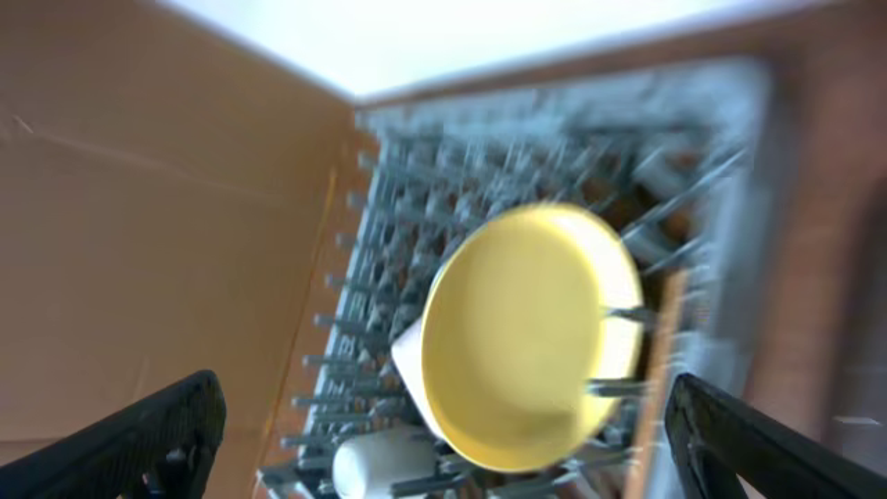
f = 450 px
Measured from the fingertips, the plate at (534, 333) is 12.9 inches away.
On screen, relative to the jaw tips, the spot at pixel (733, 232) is higher.
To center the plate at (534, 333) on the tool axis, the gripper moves 3.3 inches to the right and 6.7 inches down.
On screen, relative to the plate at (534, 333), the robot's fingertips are lower.
